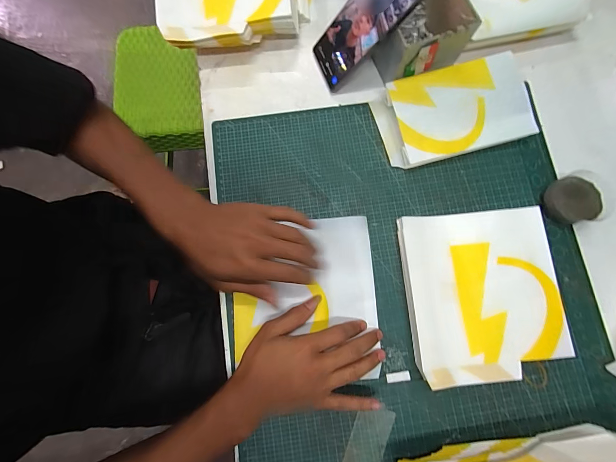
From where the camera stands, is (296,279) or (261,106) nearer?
(296,279)

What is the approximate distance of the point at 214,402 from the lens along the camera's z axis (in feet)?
0.957

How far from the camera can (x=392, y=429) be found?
12.85 inches

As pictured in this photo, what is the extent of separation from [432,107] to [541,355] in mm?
319

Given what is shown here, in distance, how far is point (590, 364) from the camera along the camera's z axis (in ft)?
1.115

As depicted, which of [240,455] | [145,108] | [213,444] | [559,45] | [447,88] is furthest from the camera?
[145,108]

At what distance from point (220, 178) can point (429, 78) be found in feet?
1.005

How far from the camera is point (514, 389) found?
1.102 ft

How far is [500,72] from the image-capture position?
1.230 feet

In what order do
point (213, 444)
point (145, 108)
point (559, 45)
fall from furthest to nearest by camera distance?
1. point (145, 108)
2. point (559, 45)
3. point (213, 444)

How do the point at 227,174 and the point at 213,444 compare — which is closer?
the point at 213,444

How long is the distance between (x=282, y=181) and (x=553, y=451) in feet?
1.356

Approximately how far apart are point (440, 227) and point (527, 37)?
12.29 inches

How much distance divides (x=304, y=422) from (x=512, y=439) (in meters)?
0.225

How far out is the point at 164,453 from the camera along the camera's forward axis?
27.9cm

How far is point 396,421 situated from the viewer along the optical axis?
1.077 ft

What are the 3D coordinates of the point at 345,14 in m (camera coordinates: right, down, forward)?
(0.048, -0.278, 0.370)

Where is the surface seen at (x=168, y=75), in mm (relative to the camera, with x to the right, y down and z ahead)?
(-326, -362, 669)

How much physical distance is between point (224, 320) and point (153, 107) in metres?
0.558

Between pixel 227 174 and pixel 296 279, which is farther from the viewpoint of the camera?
pixel 227 174

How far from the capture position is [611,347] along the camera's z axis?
33.7 cm

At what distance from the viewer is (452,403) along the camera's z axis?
13.12 inches

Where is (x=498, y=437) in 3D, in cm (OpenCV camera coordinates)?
(21.3, 23.0, 32.1)
